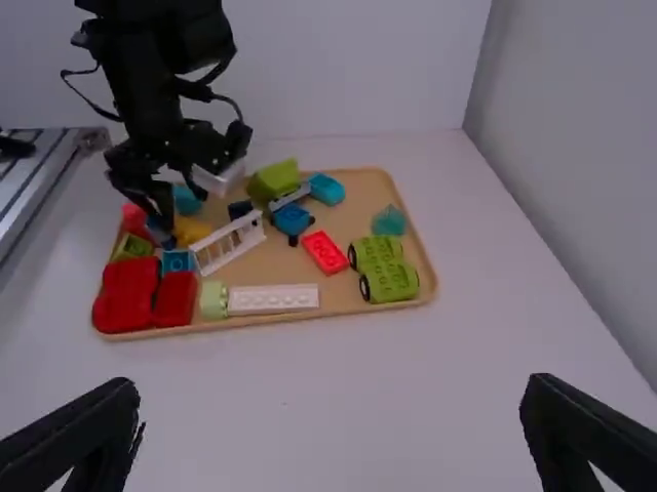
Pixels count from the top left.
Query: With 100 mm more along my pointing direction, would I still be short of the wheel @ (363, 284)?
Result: Yes.
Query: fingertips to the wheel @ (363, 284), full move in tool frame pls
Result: Right: 36 mm, then down: 156 mm, then forward: 315 mm.
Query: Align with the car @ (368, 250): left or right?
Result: Right.
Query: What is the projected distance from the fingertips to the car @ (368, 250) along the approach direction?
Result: ~356 mm.
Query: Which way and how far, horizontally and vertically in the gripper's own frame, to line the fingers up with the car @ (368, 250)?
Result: Right: 42 mm, then down: 134 mm.
